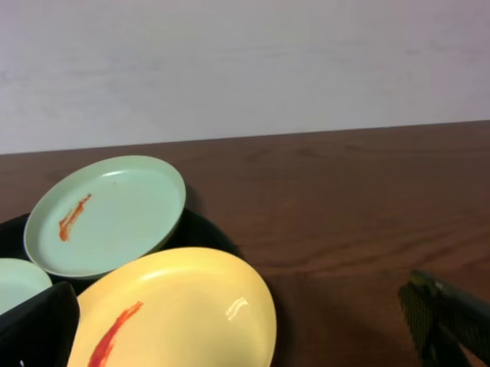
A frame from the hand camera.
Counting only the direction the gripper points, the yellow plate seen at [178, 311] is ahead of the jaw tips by 13 cm.
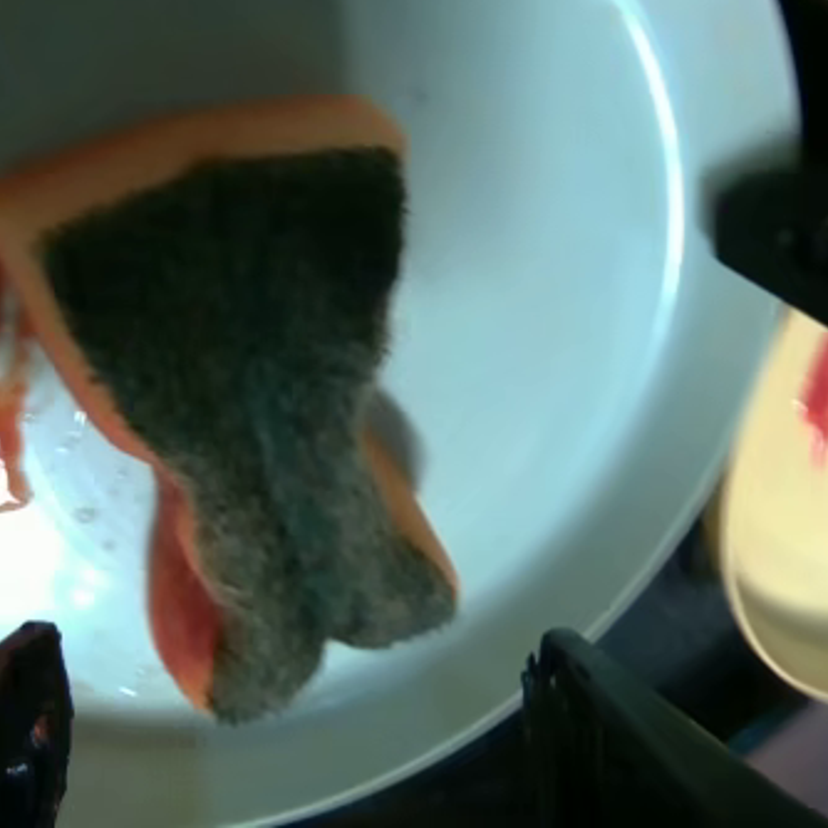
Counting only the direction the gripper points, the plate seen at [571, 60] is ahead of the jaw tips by 7 cm.
